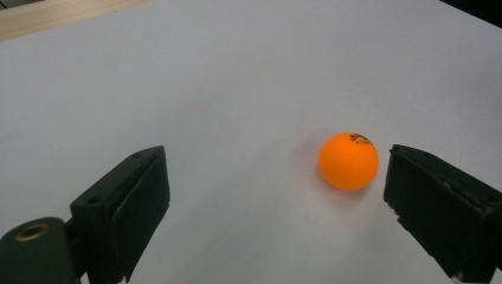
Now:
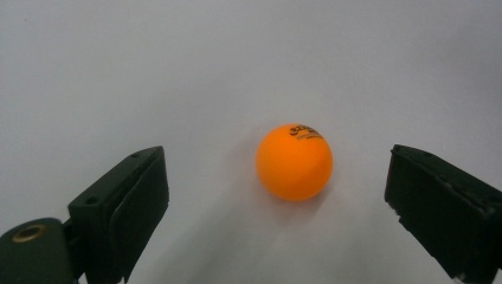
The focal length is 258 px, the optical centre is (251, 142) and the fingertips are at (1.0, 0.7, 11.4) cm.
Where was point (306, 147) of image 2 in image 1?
[360, 150]
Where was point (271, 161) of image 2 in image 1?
[332, 159]
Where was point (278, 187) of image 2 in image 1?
[337, 178]
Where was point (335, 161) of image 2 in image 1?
[380, 162]
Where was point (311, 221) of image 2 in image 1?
[355, 209]
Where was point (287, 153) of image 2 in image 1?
[345, 153]
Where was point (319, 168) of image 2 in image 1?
[369, 166]
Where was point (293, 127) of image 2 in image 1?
[351, 134]
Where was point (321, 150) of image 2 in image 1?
[370, 153]
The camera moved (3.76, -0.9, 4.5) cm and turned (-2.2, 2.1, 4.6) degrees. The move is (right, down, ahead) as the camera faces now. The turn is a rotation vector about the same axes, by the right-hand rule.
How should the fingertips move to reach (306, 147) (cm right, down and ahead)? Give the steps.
Same point in image 1: (360, 150)
Lens distortion: small
Corrected for the turn = (360, 150) rotated by (2.2, -2.1, -4.6) degrees = (349, 132)
Shift in x = 349 - 306 = 43 px
Pixels from centre = 349 - 251 = 98 px
Depth = (focal length × move right - pixels from centre × move ahead) / shift = (258 × 3.76 - 98 × 4.5) / 43 = (970.08 - 441) / 43 = 529.08 / 43 = 12.3 cm
Right of the camera = (x - centre x) × depth / focal length = (306 - 251) × 12.3 / 258 = 2.6 cm
Down from the camera = (y - centre y) × depth / focal length = (147 - 142) × 12.3 / 258 = 0.2 cm
From the fingertips = (right, down, depth) - fingertips = (2.6, 0.2, 12.3) - (1.0, 0.7, 11.4) = (1.6, -0.5, 0.9) cm
Between the fingers? maybe
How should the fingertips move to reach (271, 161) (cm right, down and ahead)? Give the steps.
Same point in image 1: (332, 159)
Lens distortion: small
Corrected for the turn = (332, 159) rotated by (2.2, -2.1, -4.6) degrees = (322, 143)
Shift in x = 322 - 271 = 51 px
Pixels from centre = 322 - 251 = 71 px
Depth = (focal length × move right - pixels from centre × move ahead) / shift = (258 × 3.76 - 71 × 4.5) / 51 = (970.08 - 319.5) / 51 = 650.58 / 51 = 12.8 cm
Right of the camera = (x - centre x) × depth / focal length = (271 - 251) × 12.8 / 258 = 1.0 cm
Down from the camera = (y - centre y) × depth / focal length = (161 - 142) × 12.8 / 258 = 0.9 cm
From the fingertips = (right, down, depth) - fingertips = (1.0, 0.9, 12.8) - (1.0, 0.7, 11.4) = (0.0, 0.2, 1.4) cm
Between the fingers? maybe
